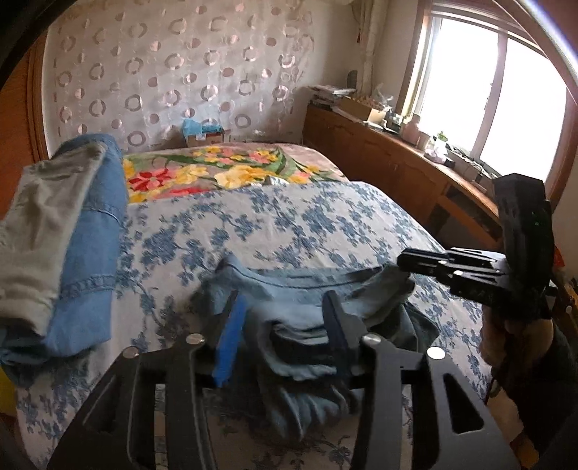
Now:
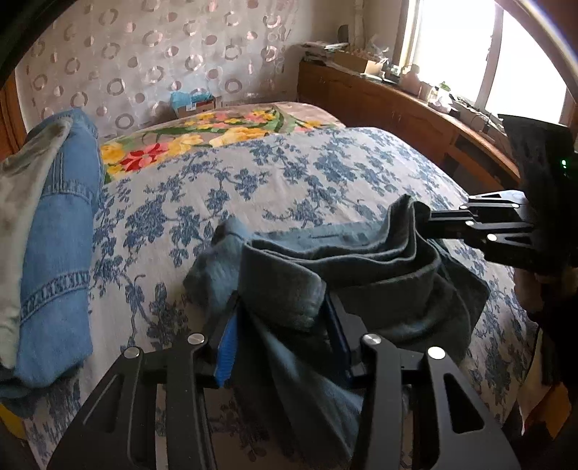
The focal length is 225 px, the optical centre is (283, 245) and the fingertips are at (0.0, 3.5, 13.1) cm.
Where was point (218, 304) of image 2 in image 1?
[216, 313]
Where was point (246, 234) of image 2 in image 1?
[241, 267]
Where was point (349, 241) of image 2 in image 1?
[320, 281]
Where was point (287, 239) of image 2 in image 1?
[270, 276]
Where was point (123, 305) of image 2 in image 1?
[136, 308]
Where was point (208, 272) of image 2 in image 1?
[210, 291]
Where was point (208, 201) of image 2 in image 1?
[212, 237]
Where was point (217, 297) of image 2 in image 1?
[216, 309]
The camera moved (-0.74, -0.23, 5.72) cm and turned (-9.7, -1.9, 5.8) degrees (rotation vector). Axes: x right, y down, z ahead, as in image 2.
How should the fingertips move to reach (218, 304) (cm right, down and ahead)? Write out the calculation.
Same point in image 1: (216, 313)
Lens distortion: too large to triangulate
Estimated depth ≈ 11.7 cm
Right of the camera ≈ -3.6 cm
Down from the camera ≈ 3.3 cm
From the fingertips = (right, down, depth) - fingertips = (-3.6, 3.3, 11.7) - (0.0, 3.5, 13.1) = (-3.6, -0.2, -1.4) cm
Would closing now pinch that exact spot? maybe
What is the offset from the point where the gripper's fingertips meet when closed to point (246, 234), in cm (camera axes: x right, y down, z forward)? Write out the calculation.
Same point in image 1: (241, 267)
Lens distortion: small
With the camera's turn undone = (241, 267) rotated by (9.7, 1.9, -5.8) degrees = (249, 233)
Parallax in x = 249 - 246 = 3 px, too small to triangulate
Estimated depth ≈ 14.9 cm
Right of the camera = (x - centre x) × depth / focal length = (246 - 283) × 14.9 / 225 = -2.5 cm
Down from the camera = (y - centre y) × depth / focal length = (234 - 245) × 14.9 / 225 = -0.7 cm
From the fingertips = (right, down, depth) - fingertips = (-2.5, -0.7, 14.9) - (0.0, 3.5, 13.1) = (-2.5, -4.2, 1.8) cm
Would closing now pinch that exact spot? no
